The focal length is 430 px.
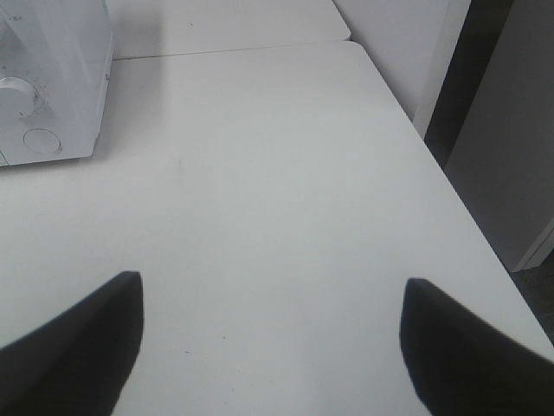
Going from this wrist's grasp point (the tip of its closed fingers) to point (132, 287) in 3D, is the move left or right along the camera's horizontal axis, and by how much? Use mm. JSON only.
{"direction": "left", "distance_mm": 35}

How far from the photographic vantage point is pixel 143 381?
1.140ft

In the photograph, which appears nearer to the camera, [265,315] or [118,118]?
[265,315]

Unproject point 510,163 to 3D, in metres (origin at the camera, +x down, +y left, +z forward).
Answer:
(-0.078, -0.634, 1.190)

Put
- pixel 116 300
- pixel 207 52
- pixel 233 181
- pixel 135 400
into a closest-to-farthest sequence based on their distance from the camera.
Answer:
pixel 116 300 < pixel 135 400 < pixel 233 181 < pixel 207 52

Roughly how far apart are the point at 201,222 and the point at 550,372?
0.40 meters

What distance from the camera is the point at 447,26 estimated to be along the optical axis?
52.9 cm

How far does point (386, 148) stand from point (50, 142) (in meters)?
0.39

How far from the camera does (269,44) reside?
711 millimetres

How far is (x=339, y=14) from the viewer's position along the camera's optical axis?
0.79 metres

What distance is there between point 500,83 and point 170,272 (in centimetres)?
108.4

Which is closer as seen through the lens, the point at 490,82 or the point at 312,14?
the point at 312,14

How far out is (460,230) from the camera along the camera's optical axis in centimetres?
44.9

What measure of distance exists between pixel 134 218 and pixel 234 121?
0.19 m

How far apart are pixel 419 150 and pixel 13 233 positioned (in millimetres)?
464

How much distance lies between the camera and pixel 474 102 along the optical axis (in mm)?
1281

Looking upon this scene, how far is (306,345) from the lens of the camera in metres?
0.36

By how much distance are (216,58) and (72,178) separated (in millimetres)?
300

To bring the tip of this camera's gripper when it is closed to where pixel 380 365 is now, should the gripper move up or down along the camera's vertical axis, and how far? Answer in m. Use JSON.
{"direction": "down", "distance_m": 0.109}

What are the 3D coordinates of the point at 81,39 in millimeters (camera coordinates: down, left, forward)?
(-179, 230, 513)

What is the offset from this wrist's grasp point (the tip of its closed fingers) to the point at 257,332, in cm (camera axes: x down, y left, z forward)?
(8.9, 1.8, 25.3)

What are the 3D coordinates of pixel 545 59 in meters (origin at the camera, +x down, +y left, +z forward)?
(-0.307, -0.621, 1.012)

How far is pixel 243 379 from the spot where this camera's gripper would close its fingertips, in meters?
0.26

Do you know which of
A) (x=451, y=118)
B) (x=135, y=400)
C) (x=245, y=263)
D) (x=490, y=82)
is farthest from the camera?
(x=451, y=118)

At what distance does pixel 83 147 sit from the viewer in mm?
496

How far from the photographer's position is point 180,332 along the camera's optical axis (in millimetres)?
375

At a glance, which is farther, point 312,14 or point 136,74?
point 312,14
